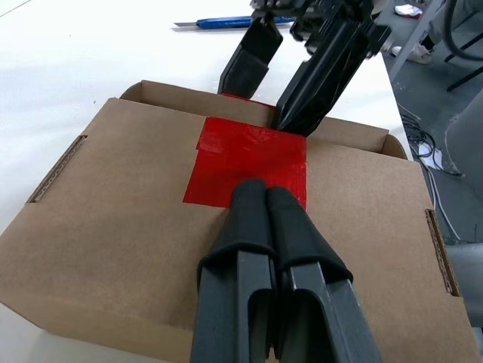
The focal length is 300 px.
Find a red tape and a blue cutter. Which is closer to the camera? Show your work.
Red tape: pixel (250, 162), depth ≈ 12.4 cm
Blue cutter: pixel (226, 23), depth ≈ 32.9 cm
Depths: 12.4 < 32.9
Closer to the camera: red tape
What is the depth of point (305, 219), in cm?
7.8
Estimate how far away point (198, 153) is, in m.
0.123
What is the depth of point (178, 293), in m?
0.086
